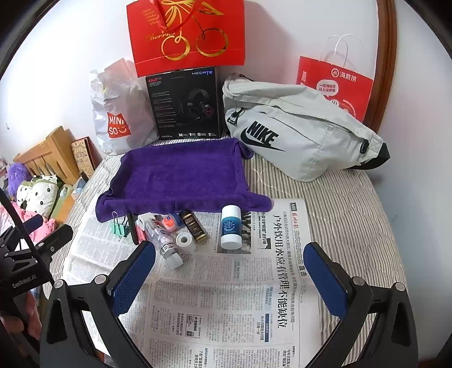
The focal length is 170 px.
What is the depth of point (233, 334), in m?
0.196
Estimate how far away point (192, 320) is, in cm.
20.8
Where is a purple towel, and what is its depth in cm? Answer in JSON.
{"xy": [201, 175], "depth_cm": 41.9}
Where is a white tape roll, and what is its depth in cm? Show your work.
Pixel: (186, 242)
Opposite edges: (181, 232), (189, 252)
Apparent size = √((189 − 181)² + (252 − 232)²) = 22 px
True size ≈ 3.7 cm
Depth = focal length × true size ÷ apparent size = 170 × 3.7 ÷ 22 = 28.6 cm
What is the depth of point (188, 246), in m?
0.274
